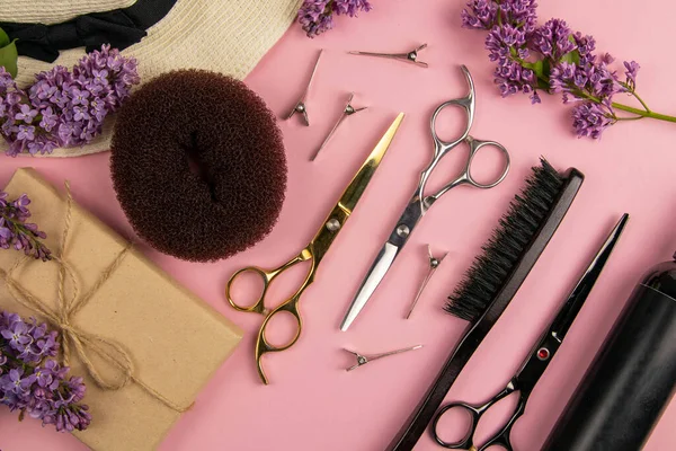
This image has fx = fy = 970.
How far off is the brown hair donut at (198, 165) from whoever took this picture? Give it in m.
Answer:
Approximately 0.558 m.
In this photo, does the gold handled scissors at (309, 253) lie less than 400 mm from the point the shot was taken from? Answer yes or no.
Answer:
No.
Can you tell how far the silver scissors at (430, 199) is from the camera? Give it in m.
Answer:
Somewhere near 0.576 m.
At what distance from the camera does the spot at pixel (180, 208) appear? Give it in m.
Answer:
Around 0.534 m.
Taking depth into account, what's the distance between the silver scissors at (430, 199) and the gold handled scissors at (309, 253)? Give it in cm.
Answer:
I get 7.9 cm.
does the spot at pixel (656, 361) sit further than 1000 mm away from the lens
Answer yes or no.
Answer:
No.
